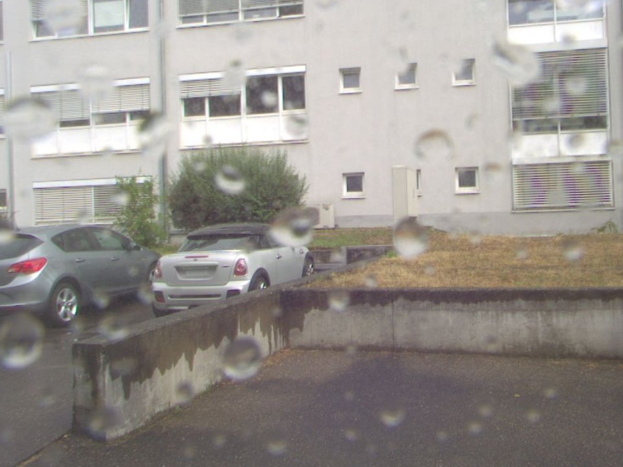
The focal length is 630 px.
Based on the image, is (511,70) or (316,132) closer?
(511,70)

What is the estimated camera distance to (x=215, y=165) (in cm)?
1517

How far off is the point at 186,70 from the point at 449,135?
8.53 metres

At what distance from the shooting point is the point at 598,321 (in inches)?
235

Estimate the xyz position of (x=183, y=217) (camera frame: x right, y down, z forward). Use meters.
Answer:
(-3.20, -0.41, 16.08)

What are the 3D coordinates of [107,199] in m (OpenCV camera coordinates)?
(-6.85, -1.13, 21.58)

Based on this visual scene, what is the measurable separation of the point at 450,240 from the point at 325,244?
9.82 ft

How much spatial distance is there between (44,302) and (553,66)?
48.0 feet

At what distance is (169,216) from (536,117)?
1109cm

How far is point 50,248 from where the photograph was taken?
960 centimetres

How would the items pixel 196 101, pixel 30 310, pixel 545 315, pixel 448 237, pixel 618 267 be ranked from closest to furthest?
1. pixel 545 315
2. pixel 618 267
3. pixel 30 310
4. pixel 448 237
5. pixel 196 101

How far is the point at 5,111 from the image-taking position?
21.7m

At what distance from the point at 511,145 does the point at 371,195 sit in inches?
171

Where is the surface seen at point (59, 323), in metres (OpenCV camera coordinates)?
(-3.72, 1.27, 9.57)

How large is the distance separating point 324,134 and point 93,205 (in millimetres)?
8026

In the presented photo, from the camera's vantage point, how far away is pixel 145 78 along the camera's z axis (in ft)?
67.0

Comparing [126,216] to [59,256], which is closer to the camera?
[59,256]

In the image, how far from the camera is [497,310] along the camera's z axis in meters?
6.30

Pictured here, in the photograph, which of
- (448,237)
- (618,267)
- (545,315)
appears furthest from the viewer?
(448,237)

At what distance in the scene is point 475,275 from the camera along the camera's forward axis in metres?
8.06

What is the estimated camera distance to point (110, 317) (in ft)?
34.0

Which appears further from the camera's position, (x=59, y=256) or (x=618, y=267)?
(x=59, y=256)

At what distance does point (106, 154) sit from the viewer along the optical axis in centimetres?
2080
